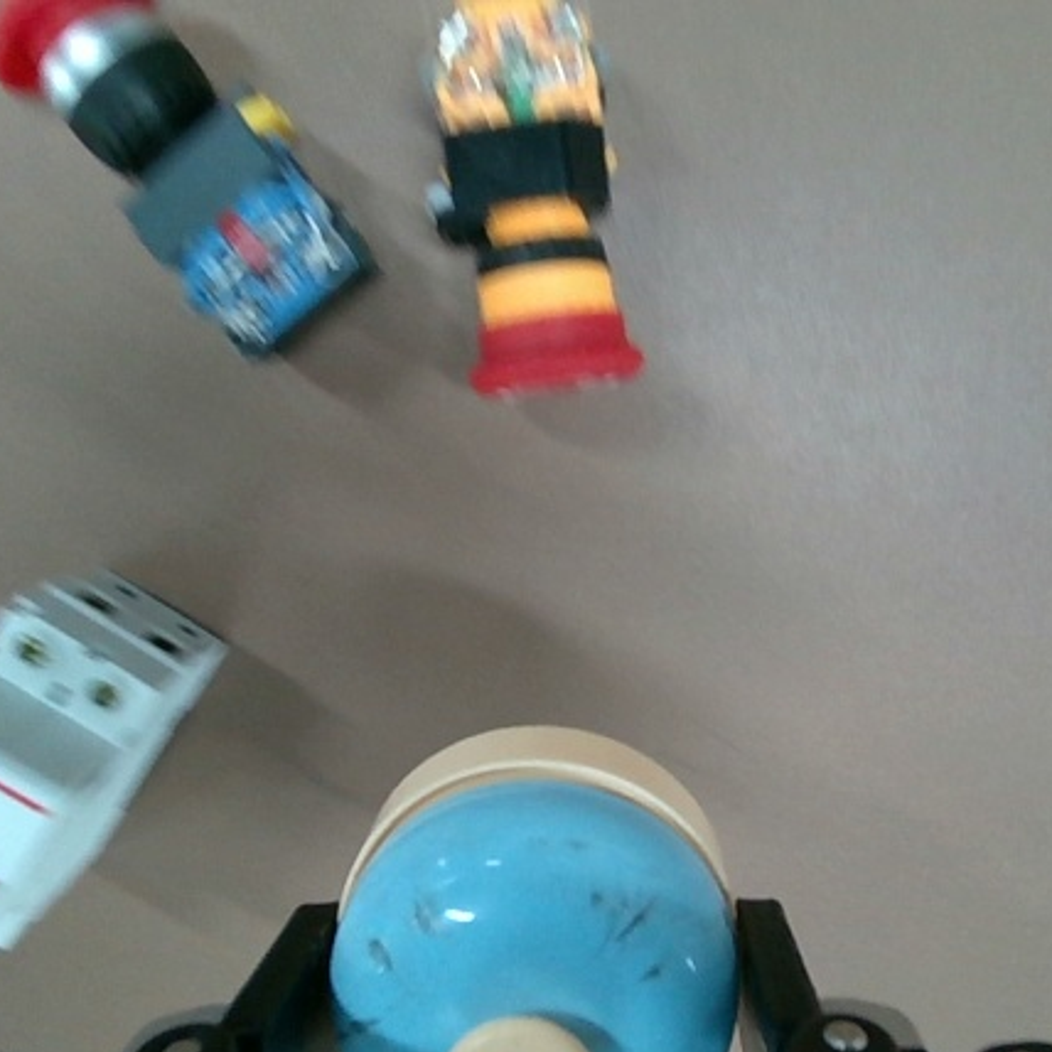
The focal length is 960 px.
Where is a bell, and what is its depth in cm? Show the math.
Pixel: (534, 945)
Edges: (333, 952), (736, 952)
Size in pixels = 736 − 333 = 403 px
Actual size ≈ 5.5 cm
Distance = focal length × actual size ÷ size in pixels = 960 × 5.5 ÷ 403 = 13.1 cm
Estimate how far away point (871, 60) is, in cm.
21.1
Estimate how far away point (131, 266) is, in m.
0.22
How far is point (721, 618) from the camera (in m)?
0.24
